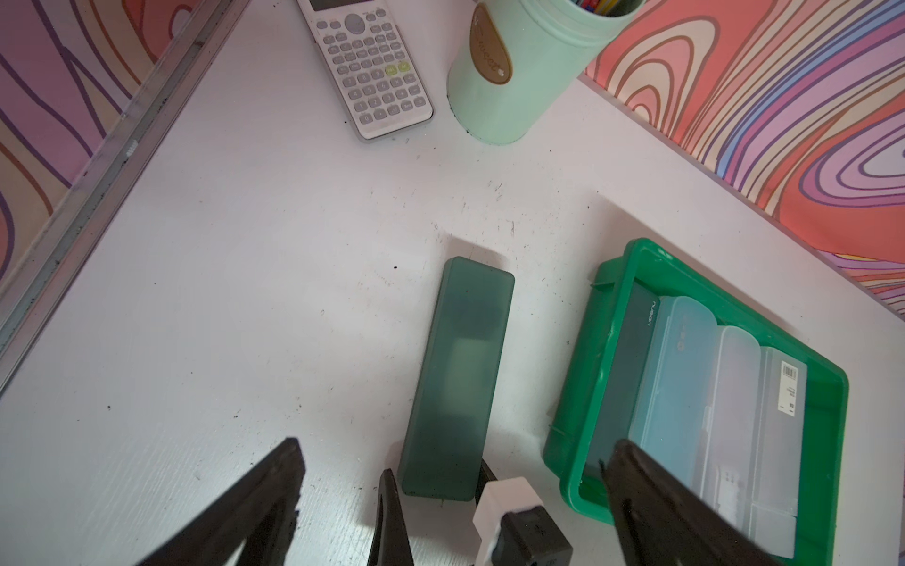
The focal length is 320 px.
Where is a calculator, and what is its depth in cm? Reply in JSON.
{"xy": [353, 28], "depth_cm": 29.8}
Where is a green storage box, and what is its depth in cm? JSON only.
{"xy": [648, 266], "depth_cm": 34.0}
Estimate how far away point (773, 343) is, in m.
0.384
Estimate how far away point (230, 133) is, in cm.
27.1
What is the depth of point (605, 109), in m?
0.404
